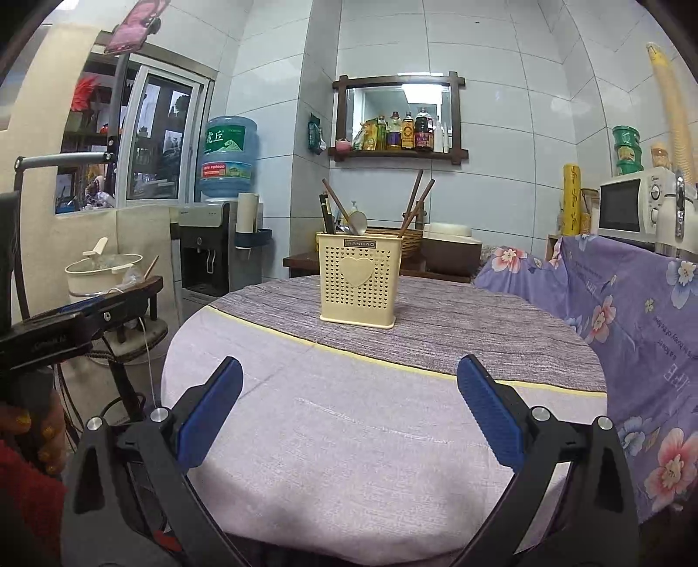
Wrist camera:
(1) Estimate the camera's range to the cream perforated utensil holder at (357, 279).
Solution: Somewhere near 441 mm.
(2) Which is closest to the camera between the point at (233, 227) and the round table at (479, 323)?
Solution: The round table at (479, 323) sits closer.
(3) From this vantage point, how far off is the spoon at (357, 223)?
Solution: I'd estimate 451 mm.
